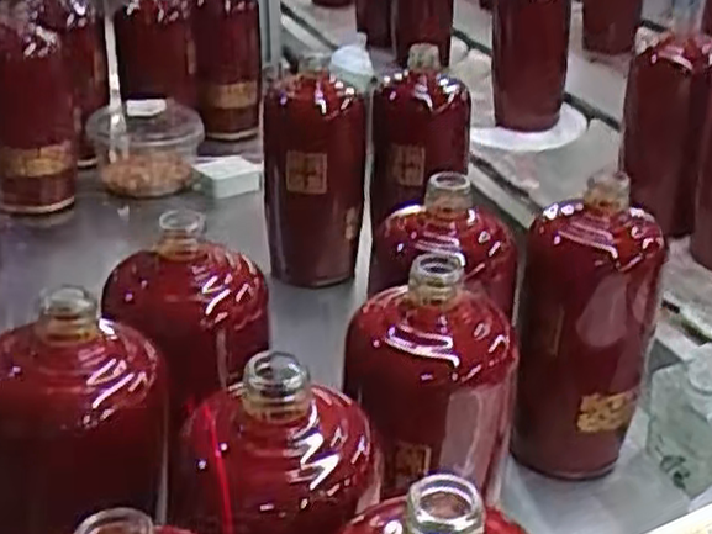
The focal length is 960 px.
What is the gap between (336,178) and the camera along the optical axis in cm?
80.5

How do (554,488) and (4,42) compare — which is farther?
(4,42)

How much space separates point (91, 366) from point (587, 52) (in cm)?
120.7

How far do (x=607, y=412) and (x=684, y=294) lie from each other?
0.741 feet

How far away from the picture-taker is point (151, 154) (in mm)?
994

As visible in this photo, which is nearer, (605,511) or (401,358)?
(401,358)

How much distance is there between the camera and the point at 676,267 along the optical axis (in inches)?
31.16

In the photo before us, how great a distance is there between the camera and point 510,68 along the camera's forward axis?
113.2cm

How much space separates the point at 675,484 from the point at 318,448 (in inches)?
13.03

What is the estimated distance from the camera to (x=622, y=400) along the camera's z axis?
1.880 feet

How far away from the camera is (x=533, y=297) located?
570mm

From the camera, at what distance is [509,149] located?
105.5cm

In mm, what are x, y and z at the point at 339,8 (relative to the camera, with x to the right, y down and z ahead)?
(-27, -445, 1643)

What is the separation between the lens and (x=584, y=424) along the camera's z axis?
0.57 meters

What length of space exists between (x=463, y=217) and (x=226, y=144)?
2.028ft

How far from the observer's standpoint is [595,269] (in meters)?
0.56

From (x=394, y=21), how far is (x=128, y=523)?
126.6 centimetres

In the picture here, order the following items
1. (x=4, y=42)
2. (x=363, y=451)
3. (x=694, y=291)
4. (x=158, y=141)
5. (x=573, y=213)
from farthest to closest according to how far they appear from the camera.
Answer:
(x=158, y=141), (x=4, y=42), (x=694, y=291), (x=573, y=213), (x=363, y=451)

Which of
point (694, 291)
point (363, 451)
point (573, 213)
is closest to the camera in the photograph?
point (363, 451)

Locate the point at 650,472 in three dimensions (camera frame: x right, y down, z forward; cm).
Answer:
(19.1, 13.3, 61.1)

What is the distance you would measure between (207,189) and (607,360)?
0.53m

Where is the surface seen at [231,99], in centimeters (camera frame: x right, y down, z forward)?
(-14.8, -19.9, 114.3)

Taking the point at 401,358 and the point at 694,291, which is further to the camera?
the point at 694,291
